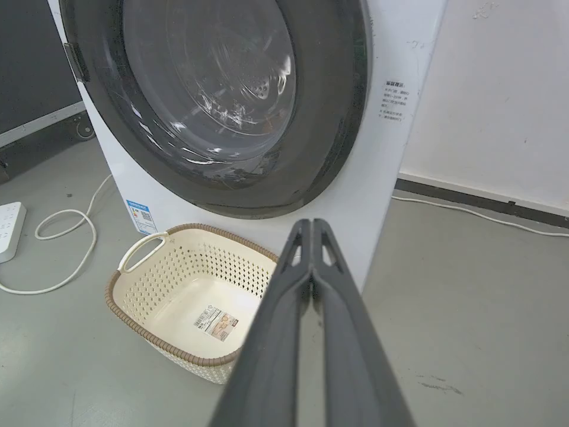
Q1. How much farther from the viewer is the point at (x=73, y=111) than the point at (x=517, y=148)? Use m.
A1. 0.406 m

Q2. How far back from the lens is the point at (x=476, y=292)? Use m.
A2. 0.689 m

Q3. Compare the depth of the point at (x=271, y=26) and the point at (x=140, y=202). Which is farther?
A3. the point at (x=140, y=202)

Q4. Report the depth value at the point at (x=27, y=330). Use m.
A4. 0.634 m

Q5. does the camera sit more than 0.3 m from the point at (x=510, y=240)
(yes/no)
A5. yes

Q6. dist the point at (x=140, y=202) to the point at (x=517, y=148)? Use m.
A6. 1.032 m

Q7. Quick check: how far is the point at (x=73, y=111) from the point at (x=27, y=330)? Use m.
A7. 0.904 m

